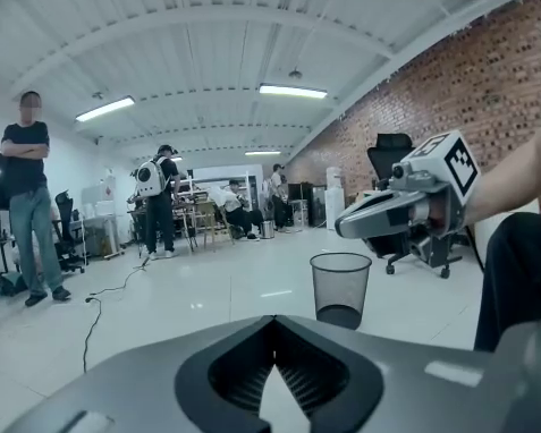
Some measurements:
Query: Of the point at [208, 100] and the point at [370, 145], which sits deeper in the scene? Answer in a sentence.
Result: The point at [208, 100] is further.
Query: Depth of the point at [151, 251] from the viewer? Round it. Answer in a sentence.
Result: The depth is 7 ft.
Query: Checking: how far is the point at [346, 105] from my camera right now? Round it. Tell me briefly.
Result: Looks like 10 ft.
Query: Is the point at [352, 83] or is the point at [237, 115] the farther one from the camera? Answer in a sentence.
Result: The point at [237, 115] is the more distant one.
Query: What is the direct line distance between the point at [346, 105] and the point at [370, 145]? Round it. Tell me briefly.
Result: Somewhere around 4 ft.
